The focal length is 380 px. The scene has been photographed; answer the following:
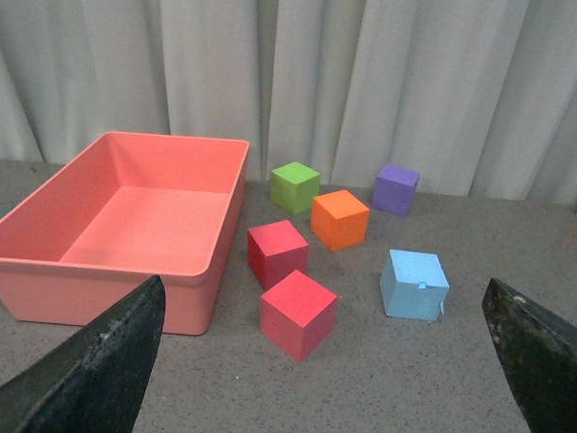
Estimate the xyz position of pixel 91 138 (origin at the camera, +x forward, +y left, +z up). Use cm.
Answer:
(73.5, 38.3, 15.2)

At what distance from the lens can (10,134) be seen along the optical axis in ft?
2.345

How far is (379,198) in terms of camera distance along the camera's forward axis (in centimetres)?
65.9

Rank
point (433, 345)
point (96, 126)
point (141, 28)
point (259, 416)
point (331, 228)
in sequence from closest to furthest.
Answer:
1. point (259, 416)
2. point (433, 345)
3. point (331, 228)
4. point (141, 28)
5. point (96, 126)

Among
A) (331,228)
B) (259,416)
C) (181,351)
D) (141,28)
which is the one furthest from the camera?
(141,28)

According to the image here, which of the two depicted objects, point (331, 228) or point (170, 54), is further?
point (170, 54)

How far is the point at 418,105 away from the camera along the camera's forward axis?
25.73 inches

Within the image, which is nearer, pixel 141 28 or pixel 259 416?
pixel 259 416

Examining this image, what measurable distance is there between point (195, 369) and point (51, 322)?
177 mm

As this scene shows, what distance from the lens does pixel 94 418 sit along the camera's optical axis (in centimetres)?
6.9

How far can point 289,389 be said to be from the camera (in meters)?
0.372

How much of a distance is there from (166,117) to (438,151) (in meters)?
0.500

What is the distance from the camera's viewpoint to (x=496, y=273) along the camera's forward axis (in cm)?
54.3

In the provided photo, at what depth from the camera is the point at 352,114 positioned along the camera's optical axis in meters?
0.656

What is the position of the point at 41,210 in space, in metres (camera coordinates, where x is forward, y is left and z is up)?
(0.463, 0.304, 0.007)

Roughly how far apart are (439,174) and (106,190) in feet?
1.921

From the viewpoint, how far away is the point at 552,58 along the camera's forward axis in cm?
59.5

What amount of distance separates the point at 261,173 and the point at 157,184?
0.194 metres

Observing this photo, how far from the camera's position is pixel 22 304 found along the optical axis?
1.306 ft

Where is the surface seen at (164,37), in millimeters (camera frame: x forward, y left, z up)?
(615, 200, 289)

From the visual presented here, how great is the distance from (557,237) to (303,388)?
52.2 centimetres

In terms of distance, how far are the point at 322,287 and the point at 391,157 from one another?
0.387 m
